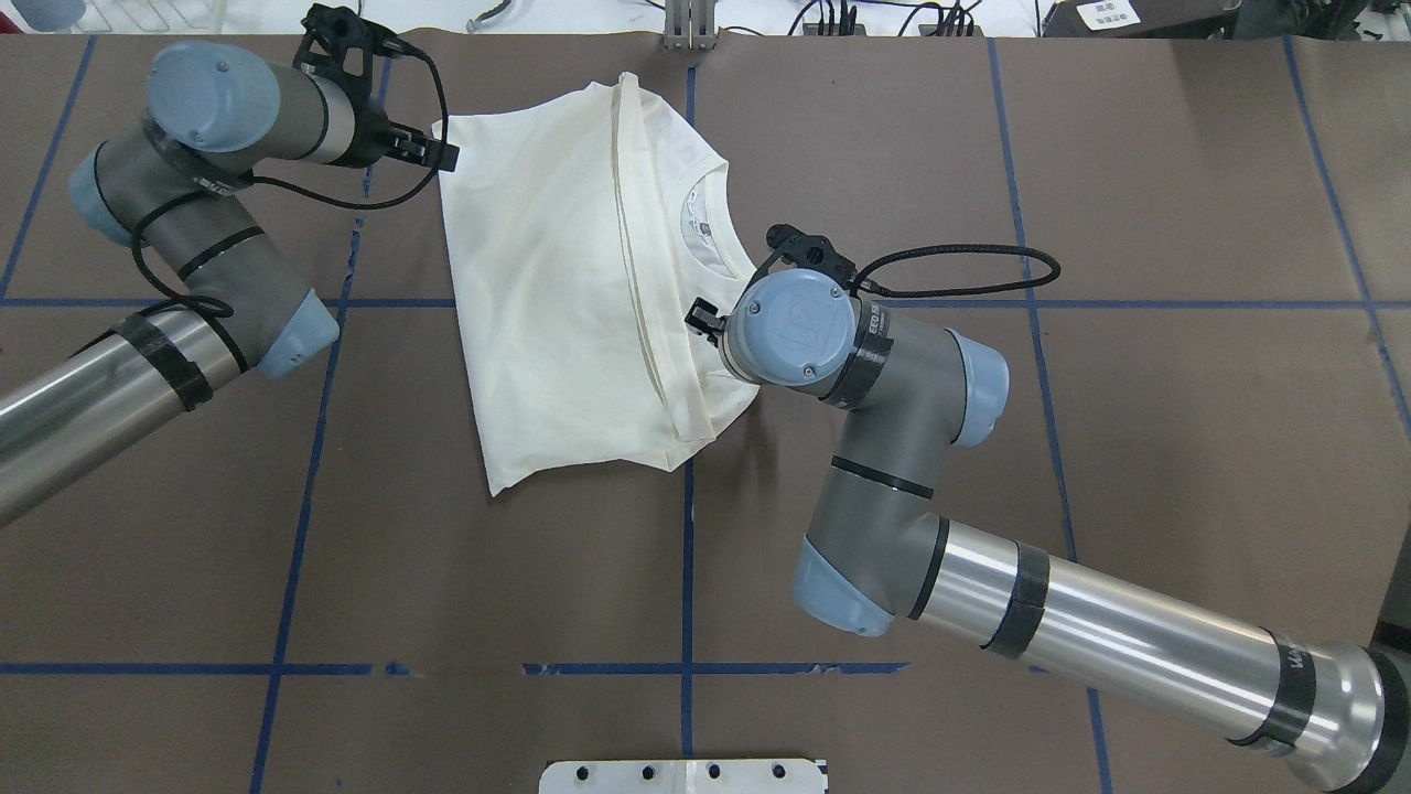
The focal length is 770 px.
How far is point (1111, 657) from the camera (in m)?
0.492
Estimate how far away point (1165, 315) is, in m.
0.898
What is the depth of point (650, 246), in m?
0.903
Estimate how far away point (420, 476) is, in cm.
82.2
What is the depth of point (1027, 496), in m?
0.821
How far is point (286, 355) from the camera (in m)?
0.640
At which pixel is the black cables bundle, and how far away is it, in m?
(955, 17), 1.127 m
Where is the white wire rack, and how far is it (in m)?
(100, 17), 1.157 m
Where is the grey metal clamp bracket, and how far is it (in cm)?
(688, 24), 99.0 cm
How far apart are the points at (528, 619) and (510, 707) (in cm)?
8.2
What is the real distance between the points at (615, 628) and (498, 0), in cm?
98.0
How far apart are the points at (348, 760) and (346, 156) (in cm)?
56.3
